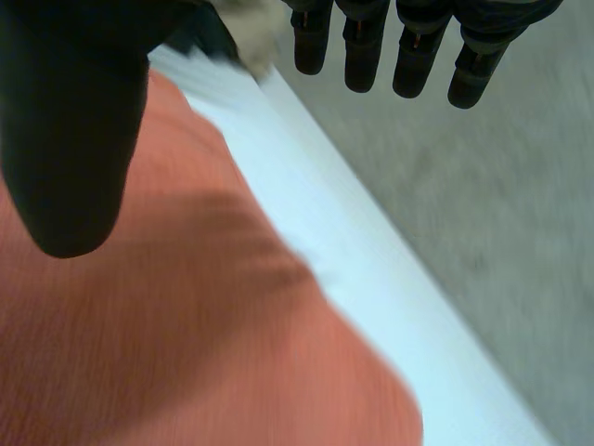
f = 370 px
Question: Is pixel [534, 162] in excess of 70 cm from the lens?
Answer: no

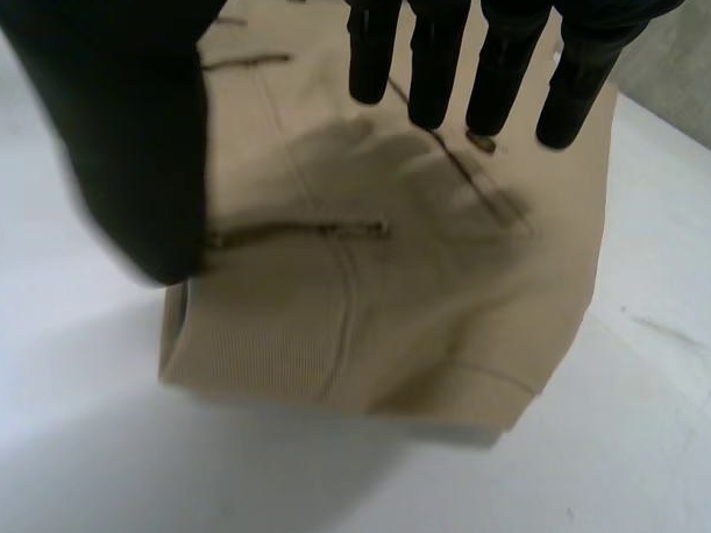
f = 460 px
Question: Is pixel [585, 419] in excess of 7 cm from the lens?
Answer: yes

